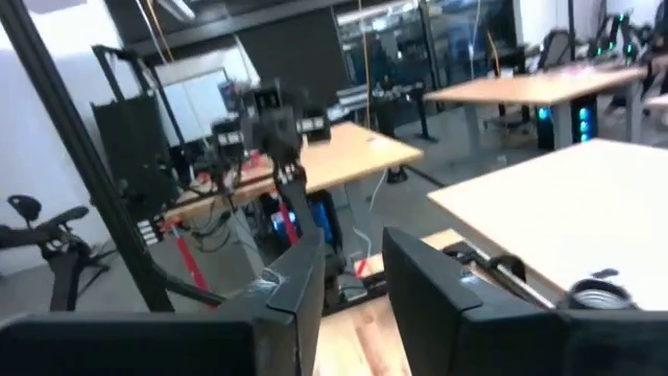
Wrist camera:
Prompt: Please report the distance between the lens and the spot at pixel x=399, y=81. I need it in metres.
Response: 4.48 m.

Prompt: What distance is there between the spot at pixel x=151, y=56 and the spot at pixel x=463, y=76, in metres?
Response: 3.90 m.

Prompt: What distance separates the spot at pixel x=438, y=122 from the camera, in metres?
Response: 4.46 m.

Prompt: Say the depth of the spot at pixel x=346, y=154. I need it in metres.
Response: 2.30 m.

Prompt: Length of the straight line joining the spot at pixel x=438, y=122 and the spot at pixel x=508, y=280, in metres?
Response: 3.99 m.

